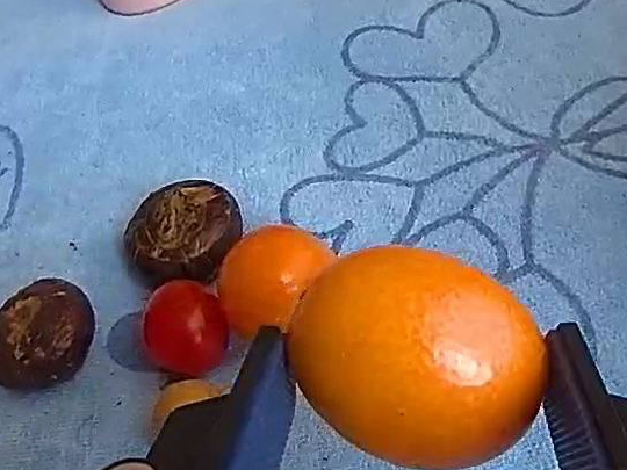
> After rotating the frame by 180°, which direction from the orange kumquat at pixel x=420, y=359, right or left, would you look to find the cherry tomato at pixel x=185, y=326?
Right.
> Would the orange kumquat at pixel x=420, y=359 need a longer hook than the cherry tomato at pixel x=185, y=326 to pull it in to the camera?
No.
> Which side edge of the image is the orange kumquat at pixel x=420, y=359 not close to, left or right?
Left.
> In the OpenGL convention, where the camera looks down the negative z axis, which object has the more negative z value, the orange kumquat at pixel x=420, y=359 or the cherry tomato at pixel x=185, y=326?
The cherry tomato.
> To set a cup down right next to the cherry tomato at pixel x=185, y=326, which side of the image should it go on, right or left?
Left.
